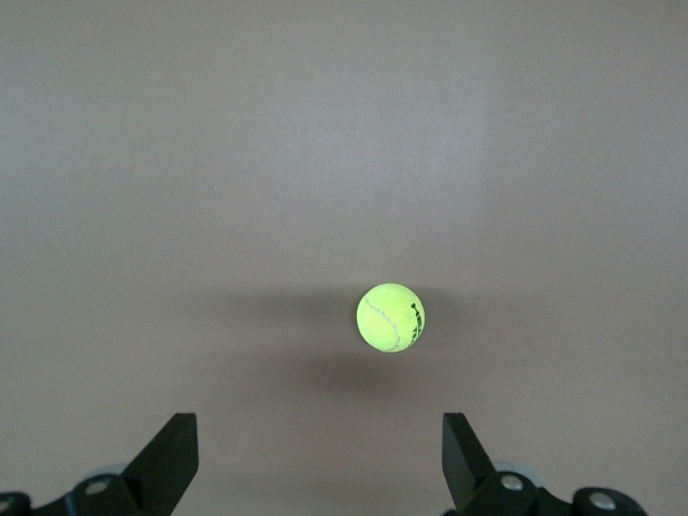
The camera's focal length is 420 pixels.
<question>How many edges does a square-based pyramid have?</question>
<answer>Eight edges</answer>
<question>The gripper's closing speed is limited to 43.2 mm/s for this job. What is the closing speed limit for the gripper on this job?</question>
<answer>The closing speed limit is 43.2 mm/s.</answer>
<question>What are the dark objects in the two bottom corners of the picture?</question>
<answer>They are the two black fingers of the gripper.</answer>
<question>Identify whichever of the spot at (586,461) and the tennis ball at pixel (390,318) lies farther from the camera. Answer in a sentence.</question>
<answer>Between the spot at (586,461) and the tennis ball at pixel (390,318), the object deeper in the scene is the spot at (586,461).</answer>
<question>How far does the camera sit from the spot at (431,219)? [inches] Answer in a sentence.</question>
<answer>From the lens, the spot at (431,219) is about 16.7 inches away.</answer>
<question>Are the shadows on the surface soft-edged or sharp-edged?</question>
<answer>Soft-edged</answer>
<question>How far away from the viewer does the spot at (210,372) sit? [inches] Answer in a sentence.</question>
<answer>Relative to the camera, the spot at (210,372) sits at a depth of 17.8 inches.</answer>
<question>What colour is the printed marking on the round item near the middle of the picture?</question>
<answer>The printed marking is black.</answer>
